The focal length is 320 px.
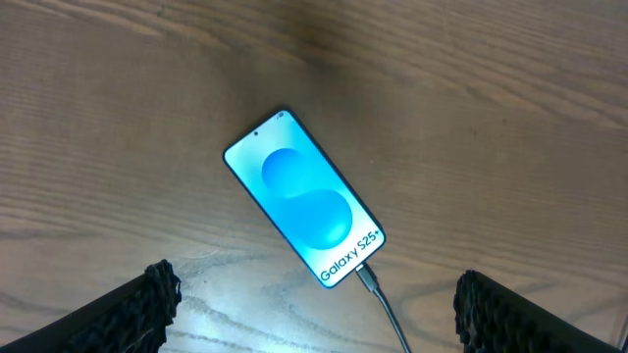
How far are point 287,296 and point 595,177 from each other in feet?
1.168

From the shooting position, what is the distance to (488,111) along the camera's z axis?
1.091 ft

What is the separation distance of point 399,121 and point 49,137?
0.311m

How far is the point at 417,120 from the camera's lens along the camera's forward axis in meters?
0.319

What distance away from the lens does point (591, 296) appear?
33.9 centimetres

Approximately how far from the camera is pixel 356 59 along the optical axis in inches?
12.30

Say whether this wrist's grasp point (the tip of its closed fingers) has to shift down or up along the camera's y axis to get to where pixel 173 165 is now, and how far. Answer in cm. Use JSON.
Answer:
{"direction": "up", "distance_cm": 4.4}

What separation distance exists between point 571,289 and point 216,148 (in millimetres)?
392

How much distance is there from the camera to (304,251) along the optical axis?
28.5 cm

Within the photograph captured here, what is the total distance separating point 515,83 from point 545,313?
13.48 inches

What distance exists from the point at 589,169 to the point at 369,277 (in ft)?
0.907

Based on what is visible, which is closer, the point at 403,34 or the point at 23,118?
the point at 23,118

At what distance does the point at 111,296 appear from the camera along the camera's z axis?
0.073 meters

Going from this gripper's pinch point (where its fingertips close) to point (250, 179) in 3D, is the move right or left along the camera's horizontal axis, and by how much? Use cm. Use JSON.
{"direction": "left", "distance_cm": 5.7}

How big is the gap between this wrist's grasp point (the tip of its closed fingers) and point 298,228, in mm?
191

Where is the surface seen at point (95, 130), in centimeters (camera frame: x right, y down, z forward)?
(-18.9, -3.9, 27.0)

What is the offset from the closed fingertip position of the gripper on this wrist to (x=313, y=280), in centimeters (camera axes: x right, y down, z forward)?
(-0.2, 6.2, 19.8)

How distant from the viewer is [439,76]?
326 mm

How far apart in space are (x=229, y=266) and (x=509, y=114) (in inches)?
12.71

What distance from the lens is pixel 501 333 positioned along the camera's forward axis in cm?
7.6

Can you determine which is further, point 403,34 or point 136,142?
point 403,34

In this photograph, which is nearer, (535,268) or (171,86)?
(171,86)

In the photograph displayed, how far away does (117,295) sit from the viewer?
0.074 metres

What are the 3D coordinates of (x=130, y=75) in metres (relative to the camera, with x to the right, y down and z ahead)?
(-0.164, -0.089, 0.277)

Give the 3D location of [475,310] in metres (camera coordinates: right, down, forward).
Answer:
(0.043, 0.036, 0.086)
